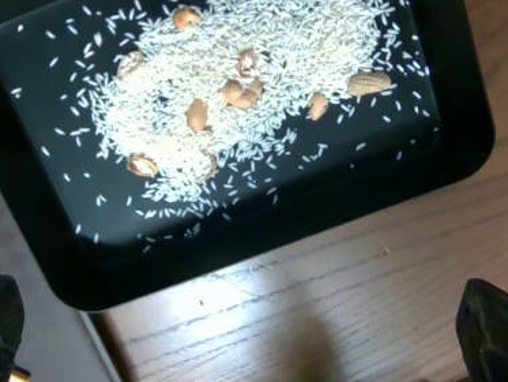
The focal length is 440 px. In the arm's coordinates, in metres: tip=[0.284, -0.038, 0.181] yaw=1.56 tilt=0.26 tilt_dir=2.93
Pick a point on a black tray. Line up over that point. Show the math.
Black tray: pixel (426, 149)
Going straight down, the gripper lands at: (220, 156)
Error right in the picture ≈ 0.136 m
Error up in the picture ≈ 0.003 m
Picture right, in the arm's axes = (cos(yaw), sin(yaw)) = (cos(1.56), sin(1.56)) = (0.011, 1.000)
Picture up, in the arm's axes = (-sin(yaw), cos(yaw)) = (-1.000, 0.011)
Move = error right × picture right + error up × picture up = 0.136 × (0.011, 1.000) + 0.003 × (-1.000, 0.011) = (-0.002, 0.136) m
Target = tip + move = (0.284, -0.038) + (-0.002, 0.136) = (0.282, 0.098) m
Distance to move = √((-0.002)² + 0.136²) = 0.136 m
Lined up before the move (within 0.02 m)? 0.136 ≥ 0.02, so no
